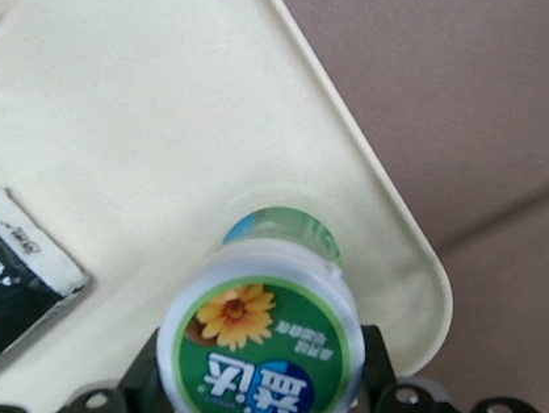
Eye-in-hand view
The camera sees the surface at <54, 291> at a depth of 199 mm.
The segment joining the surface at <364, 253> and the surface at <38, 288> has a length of 127 mm.
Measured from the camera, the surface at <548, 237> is 202 mm away.
